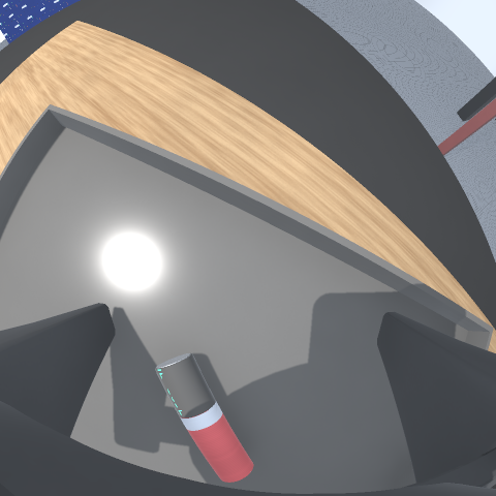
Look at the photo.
Compute the up-down displacement of the tray at <206, 297> from the gripper's pointing axis in the gripper frame. Measure in millimetres. Answer: Target offset 5 millimetres up.
Along the gripper's forward direction, how far do the fingertips have left to point <2, 230> (millimetres)? Answer: Point <2, 230>: 10 millimetres.
In end-effector terms, how much left/right and up/down until the tool tip points at point <2, 230> (millimetres)? Answer: That's 127 millimetres to the left and 34 millimetres up.
For the next grasp on point <333, 245>, shift left or shift right? Answer: It's right for point <333, 245>.
What horizontal-and-vertical displacement aligns the gripper with the battery at <204, 417> (millimetres)? Answer: Translate 11 millimetres to the left and 23 millimetres down.
